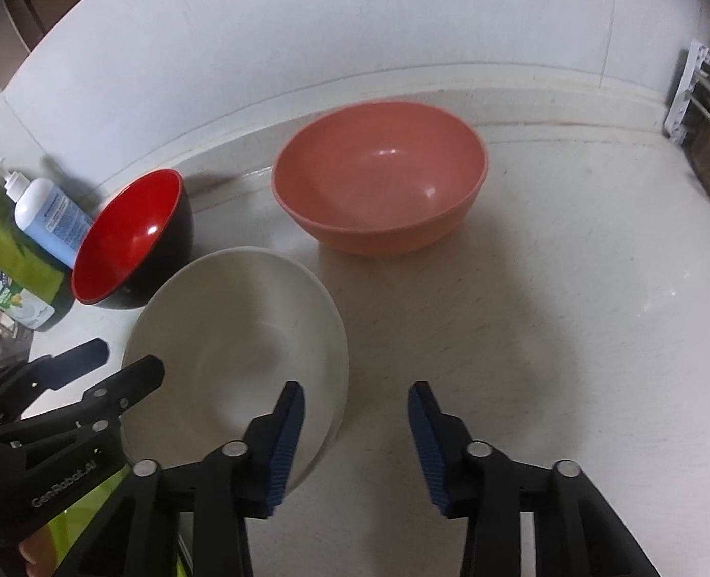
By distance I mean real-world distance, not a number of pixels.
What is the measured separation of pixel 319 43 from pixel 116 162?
0.214m

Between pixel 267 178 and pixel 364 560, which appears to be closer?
pixel 364 560

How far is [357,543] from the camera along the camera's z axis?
11.3 cm

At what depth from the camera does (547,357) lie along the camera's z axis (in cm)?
13.9

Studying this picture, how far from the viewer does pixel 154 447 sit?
11.3 cm

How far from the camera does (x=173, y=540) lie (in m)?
0.045

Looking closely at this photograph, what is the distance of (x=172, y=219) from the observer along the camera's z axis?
160 mm

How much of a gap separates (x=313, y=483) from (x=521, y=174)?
0.803 ft

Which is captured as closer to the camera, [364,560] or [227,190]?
[364,560]

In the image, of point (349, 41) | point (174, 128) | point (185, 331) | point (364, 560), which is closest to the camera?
point (364, 560)

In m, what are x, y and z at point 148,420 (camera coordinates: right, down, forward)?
(-0.104, 0.064, 0.122)

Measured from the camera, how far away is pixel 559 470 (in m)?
0.059

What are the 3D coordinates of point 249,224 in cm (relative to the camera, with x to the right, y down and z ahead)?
(-8.0, -4.9, 22.5)

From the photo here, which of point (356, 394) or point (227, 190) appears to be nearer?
point (356, 394)

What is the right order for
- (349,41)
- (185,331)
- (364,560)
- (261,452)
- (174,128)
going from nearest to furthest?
(261,452) → (364,560) → (185,331) → (349,41) → (174,128)

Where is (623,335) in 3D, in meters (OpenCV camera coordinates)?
(0.158, 0.025, 0.133)

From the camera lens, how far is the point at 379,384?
0.496 ft

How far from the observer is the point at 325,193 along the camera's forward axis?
19.7 cm

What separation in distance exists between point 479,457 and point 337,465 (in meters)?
0.088

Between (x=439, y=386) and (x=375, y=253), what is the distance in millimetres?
74

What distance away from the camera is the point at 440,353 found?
153 millimetres

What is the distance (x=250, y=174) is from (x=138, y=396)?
209mm

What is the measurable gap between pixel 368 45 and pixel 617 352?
0.863 feet
